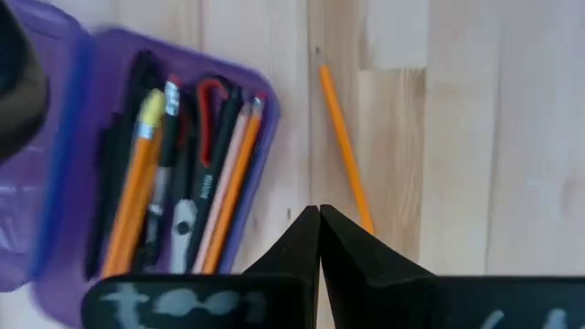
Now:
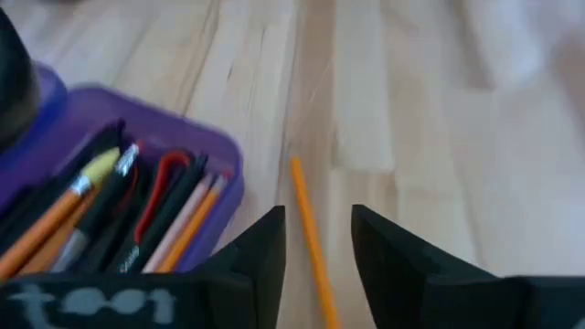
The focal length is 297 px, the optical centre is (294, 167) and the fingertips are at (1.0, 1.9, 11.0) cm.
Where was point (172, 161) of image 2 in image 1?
[209, 87]
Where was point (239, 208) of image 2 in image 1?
[278, 127]
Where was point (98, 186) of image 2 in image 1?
[159, 127]
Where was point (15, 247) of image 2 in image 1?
[125, 192]
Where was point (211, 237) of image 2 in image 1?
[262, 158]
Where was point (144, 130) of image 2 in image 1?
[170, 56]
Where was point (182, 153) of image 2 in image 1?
[215, 79]
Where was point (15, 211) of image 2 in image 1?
[106, 151]
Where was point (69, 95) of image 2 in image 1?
[95, 39]
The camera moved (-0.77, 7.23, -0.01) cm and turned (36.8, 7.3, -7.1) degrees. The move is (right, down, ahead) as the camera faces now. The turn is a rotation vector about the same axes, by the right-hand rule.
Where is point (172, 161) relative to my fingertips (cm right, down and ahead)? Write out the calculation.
Same point in image 1: (209, 87)
Lens distortion: small
Without the rotation = (209, 87) rotated by (-36.8, -7.3, 7.1) degrees = (161, 272)
Parallax in y = 272 - 161 = 111 px
Pixels from centre = 272 - 167 = 105 px
Depth = (focal length × move down - pixels from centre × move ahead) / parallax = (297 × 7.23 - 105 × (-0.01)) / 111 = (2147.31 - (-1.05)) / 111 = 2148.36 / 111 = 19.4 cm
Right of the camera = (x - centre x) × depth / focal length = (172 - 294) × 19.4 / 297 = -8.0 cm
Down from the camera = (y - centre y) × depth / focal length = (161 - 167) × 19.4 / 297 = -0.4 cm
From the fingertips = (right, down, depth) - fingertips = (-8.0, -0.4, 19.4) - (1.0, 1.9, 11.0) = (-9.0, -2.3, 8.4) cm
Between the fingers? no
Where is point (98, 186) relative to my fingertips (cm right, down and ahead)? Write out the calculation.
Same point in image 1: (159, 127)
Lens distortion: small
Without the rotation = (159, 127) rotated by (-36.8, -7.3, 7.1) degrees = (84, 313)
Parallax in y = 313 - 186 = 127 px
Pixels from centre = 313 - 167 = 146 px
Depth = (focal length × move down - pixels from centre × move ahead) / parallax = (297 × 7.23 - 146 × (-0.01)) / 127 = (2147.31 - (-1.46)) / 127 = 2148.77 / 127 = 16.9 cm
Right of the camera = (x - centre x) × depth / focal length = (98 - 294) × 16.9 / 297 = -11.2 cm
Down from the camera = (y - centre y) × depth / focal length = (186 - 167) × 16.9 / 297 = 1.1 cm
From the fingertips = (right, down, depth) - fingertips = (-11.2, 1.1, 16.9) - (1.0, 1.9, 11.0) = (-12.2, -0.8, 5.9) cm
Between the fingers? no
